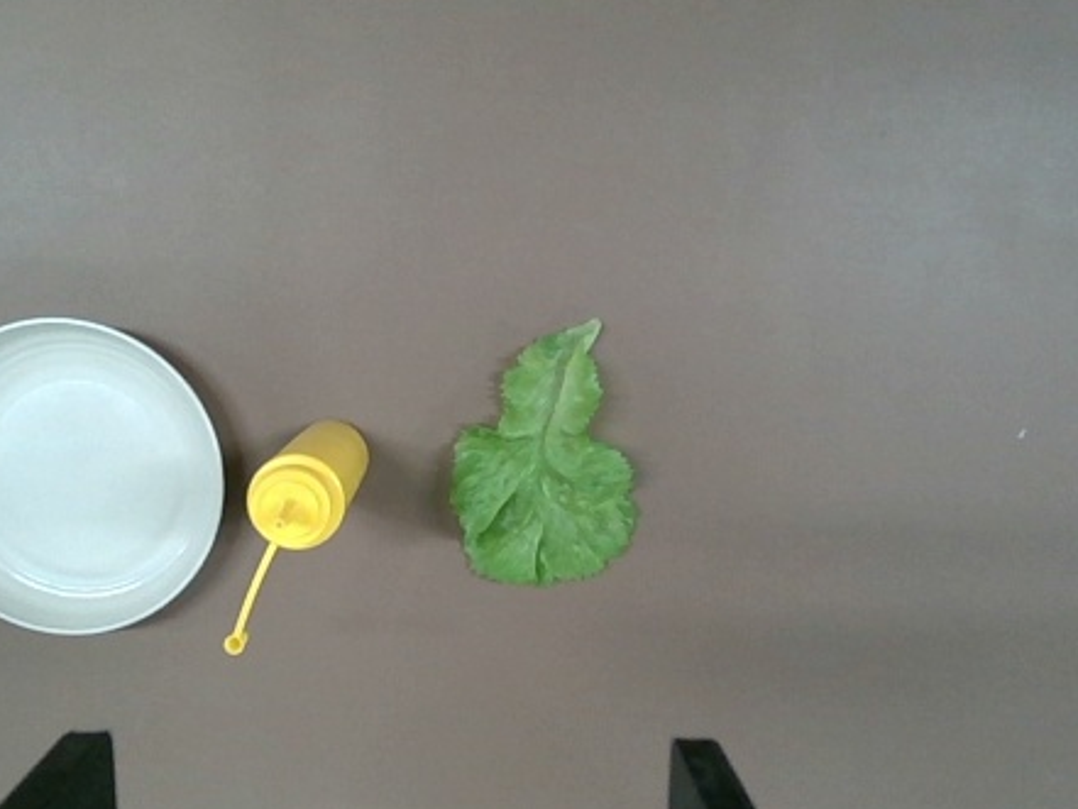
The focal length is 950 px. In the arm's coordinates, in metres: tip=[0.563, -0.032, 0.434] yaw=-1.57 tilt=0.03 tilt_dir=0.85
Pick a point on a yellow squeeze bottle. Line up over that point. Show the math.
Yellow squeeze bottle: at (301, 492)
Spot straight below the gripper: (453, 447)
Gap right in the image ≈ -0.069 m
Gap up in the image ≈ -0.003 m
Image right, in the arm's axes = (cos(yaw), sin(yaw)) = (cos(-1.57), sin(-1.57)) = (0.001, -1.000)
Image up, in the arm's axes = (-sin(yaw), cos(yaw)) = (1.000, 0.001)
Move = gap right × image right + gap up × image up = -0.069 × (0.001, -1.000) + (-0.003) × (1.000, 0.001) = (-0.003, 0.069) m
New position = tip + move = (0.563, -0.032) + (-0.003, 0.069) = (0.560, 0.037) m
Length of the move = √((-0.003)² + 0.069²) = 0.069 m
Lined up before the move (within 0.02 m)? 0.069 ≥ 0.02, so no
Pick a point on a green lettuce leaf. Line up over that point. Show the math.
Green lettuce leaf: at (541, 492)
Spot straight below the gripper: (453, 447)
Gap right in the image ≈ 0.054 m
Gap up in the image ≈ -0.028 m
Image right, in the arm's axes = (cos(yaw), sin(yaw)) = (cos(-1.57), sin(-1.57)) = (0.001, -1.000)
Image up, in the arm's axes = (-sin(yaw), cos(yaw)) = (1.000, 0.001)
Move = gap right × image right + gap up × image up = 0.054 × (0.001, -1.000) + (-0.028) × (1.000, 0.001) = (-0.028, -0.054) m
New position = tip + move = (0.563, -0.032) + (-0.028, -0.054) = (0.535, -0.086) m
Length of the move = √((-0.028)² + (-0.054)²) = 0.061 m
Lined up before the move (within 0.02 m)? 0.061 ≥ 0.02, so no
